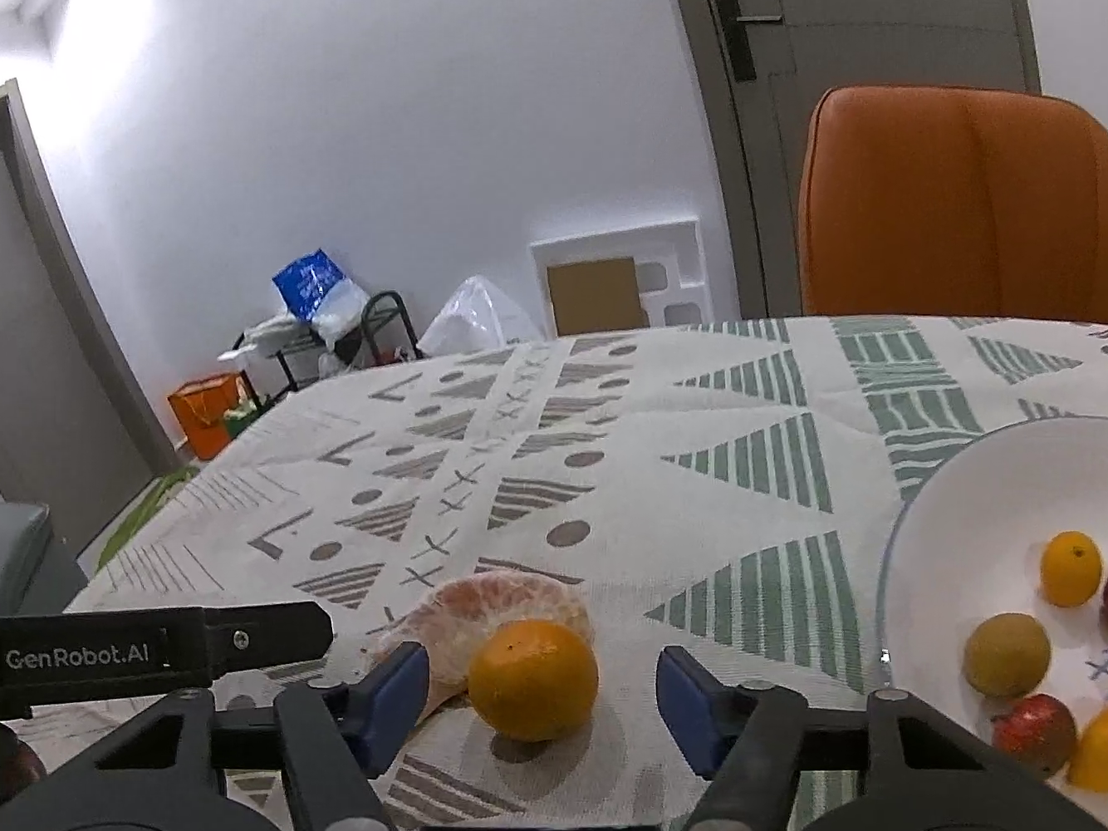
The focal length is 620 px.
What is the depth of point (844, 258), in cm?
47.3
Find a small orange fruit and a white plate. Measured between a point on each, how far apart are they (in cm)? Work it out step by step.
Small orange fruit: pixel (533, 676), depth ≈ 17.1 cm
White plate: pixel (968, 541), depth ≈ 16.6 cm
Gap across the image ≈ 14.5 cm
Depth gap = 17.1 - 16.6 = 0.5 cm
Distance = √(gap across the image² + depth gap²) = √(14.5² + 0.5²) = 14.5 cm
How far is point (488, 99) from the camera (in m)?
1.36
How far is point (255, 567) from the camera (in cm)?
30.4
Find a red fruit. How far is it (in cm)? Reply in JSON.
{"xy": [1036, 733], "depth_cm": 10.9}
